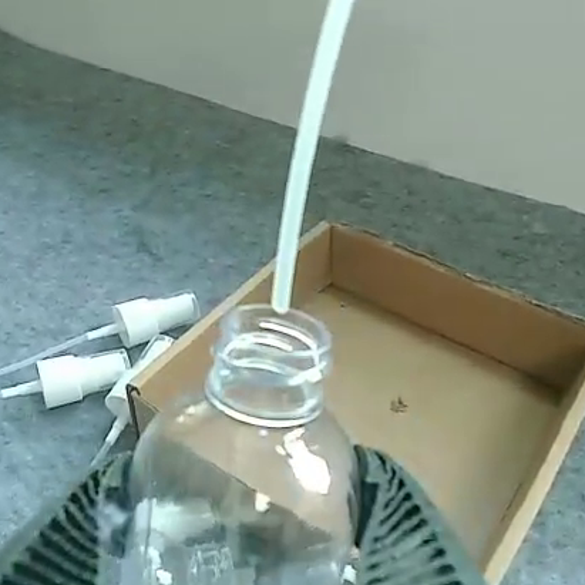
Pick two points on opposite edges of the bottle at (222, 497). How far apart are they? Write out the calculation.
Real size ≈ 4.0 cm
Opposite edges: (128, 487), (356, 512)
Size in pixels = sqrt((356 - 128)^2 + (512 - 487)^2) = 229 px
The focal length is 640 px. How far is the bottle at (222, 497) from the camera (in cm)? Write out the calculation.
Distance from the camera = focal length * real size / size in pixels = 640 * 4.0 / 229 = 11.2 cm
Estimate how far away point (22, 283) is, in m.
0.36
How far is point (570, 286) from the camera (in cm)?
37.8
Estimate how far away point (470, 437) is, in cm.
29.5
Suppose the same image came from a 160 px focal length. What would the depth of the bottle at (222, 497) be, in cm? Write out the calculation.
Distance from the camera = focal length * real size / size in pixels = 160 * 4.0 / 229 = 2.8 cm
